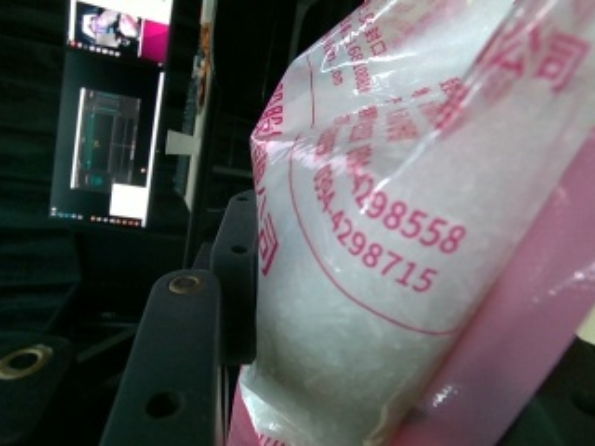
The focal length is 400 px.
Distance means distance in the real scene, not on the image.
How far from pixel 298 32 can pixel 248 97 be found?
0.356m

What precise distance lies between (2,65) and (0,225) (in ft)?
2.147

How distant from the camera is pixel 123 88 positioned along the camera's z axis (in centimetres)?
148.1

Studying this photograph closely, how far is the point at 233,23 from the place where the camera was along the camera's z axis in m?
1.038

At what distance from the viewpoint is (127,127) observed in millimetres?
1500

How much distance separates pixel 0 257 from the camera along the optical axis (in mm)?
1704

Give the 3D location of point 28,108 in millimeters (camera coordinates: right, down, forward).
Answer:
(-1107, -472, 1634)

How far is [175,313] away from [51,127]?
1.930 m

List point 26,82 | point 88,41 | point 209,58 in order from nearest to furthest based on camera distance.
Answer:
point 209,58 → point 88,41 → point 26,82

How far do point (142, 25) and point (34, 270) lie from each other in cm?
113.5

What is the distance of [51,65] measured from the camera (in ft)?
5.313

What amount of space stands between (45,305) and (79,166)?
71.1 centimetres

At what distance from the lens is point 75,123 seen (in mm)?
1462

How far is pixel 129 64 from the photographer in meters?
1.474

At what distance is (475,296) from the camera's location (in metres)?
0.061

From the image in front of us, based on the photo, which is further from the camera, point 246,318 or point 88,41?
point 88,41

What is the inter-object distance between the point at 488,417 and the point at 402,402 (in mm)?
13

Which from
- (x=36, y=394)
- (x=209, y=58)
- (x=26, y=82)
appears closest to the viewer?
(x=36, y=394)

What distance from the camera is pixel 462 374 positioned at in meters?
0.064

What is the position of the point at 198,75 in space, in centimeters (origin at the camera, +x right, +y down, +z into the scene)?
(-32.5, -48.4, 131.0)

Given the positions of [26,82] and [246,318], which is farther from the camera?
[26,82]

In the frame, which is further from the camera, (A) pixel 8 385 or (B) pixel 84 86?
(B) pixel 84 86

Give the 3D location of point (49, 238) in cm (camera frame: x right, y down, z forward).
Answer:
(-108.1, 6.9, 173.3)
